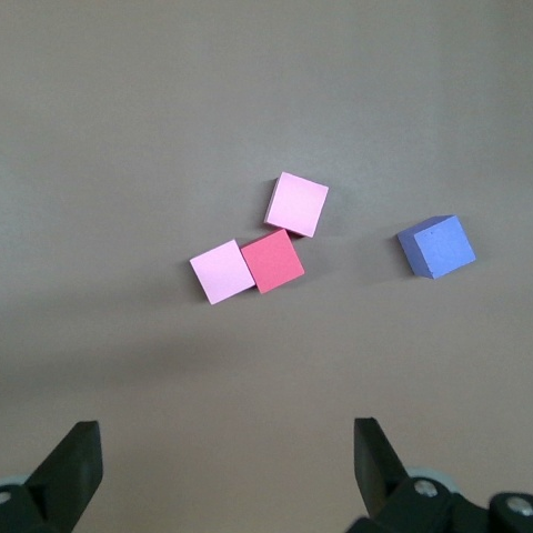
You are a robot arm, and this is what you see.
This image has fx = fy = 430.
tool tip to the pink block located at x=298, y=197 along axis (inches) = 14.1
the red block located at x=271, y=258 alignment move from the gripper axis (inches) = right by 1.2; up by 1.2
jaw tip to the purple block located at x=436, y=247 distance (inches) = 16.9
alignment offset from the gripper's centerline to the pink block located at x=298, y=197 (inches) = right by 2.4; up by 4.1
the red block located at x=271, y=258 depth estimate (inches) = 20.2
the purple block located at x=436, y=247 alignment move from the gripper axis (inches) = right by 9.1; up by 1.7
